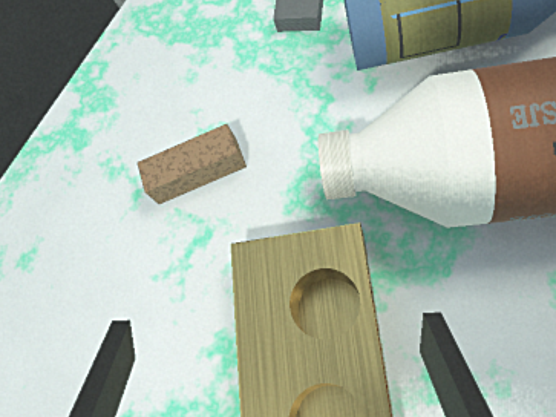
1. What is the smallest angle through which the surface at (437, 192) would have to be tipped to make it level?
63°.
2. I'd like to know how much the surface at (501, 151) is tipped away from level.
31°.
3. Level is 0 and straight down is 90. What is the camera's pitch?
65°.
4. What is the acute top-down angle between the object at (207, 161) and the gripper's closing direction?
18°.
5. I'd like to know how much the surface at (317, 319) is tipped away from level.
0°.
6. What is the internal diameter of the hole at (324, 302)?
3 cm.
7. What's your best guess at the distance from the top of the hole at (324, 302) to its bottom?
2 cm.
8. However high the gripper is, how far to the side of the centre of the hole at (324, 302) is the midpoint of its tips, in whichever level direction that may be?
3 cm.
